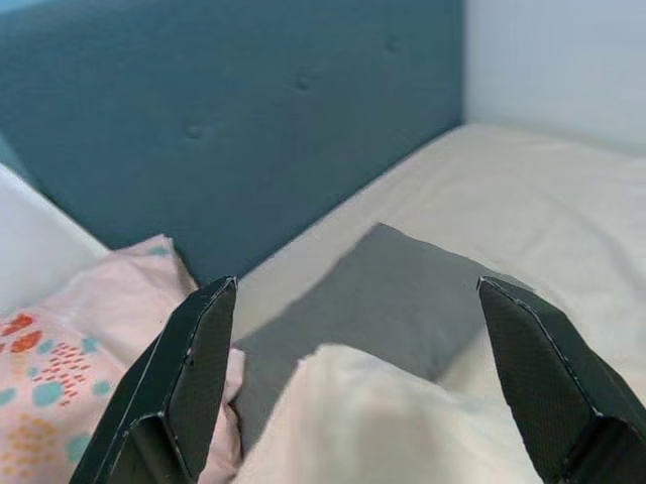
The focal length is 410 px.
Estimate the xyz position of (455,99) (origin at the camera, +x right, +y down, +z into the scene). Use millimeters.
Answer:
(303, -315, 937)

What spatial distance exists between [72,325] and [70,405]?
0.097 meters

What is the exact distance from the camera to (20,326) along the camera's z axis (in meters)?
0.493

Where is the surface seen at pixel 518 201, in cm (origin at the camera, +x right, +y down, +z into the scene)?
(36.4, -6.6, 76.2)

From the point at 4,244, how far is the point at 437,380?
0.565 m

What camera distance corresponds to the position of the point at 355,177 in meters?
0.852

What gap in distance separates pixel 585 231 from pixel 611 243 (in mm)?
45

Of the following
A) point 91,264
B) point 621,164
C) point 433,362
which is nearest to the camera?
point 433,362

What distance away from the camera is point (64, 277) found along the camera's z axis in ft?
1.894

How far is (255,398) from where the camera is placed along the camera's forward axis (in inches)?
18.26

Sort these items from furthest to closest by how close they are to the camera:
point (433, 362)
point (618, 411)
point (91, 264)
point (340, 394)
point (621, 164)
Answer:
1. point (621, 164)
2. point (91, 264)
3. point (433, 362)
4. point (340, 394)
5. point (618, 411)

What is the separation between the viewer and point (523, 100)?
0.869 meters

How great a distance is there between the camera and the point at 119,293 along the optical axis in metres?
0.522

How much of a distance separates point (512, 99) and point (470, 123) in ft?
0.415

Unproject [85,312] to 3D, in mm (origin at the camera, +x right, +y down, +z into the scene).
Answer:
(-291, 93, 495)

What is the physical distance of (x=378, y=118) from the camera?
823mm

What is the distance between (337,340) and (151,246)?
31.4 centimetres

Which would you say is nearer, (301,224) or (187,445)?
(187,445)

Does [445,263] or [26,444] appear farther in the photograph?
[445,263]

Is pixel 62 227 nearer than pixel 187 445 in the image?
No

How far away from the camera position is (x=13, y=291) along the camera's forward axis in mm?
547

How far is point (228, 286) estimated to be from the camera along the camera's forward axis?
10.5 cm

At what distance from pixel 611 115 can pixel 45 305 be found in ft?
3.247
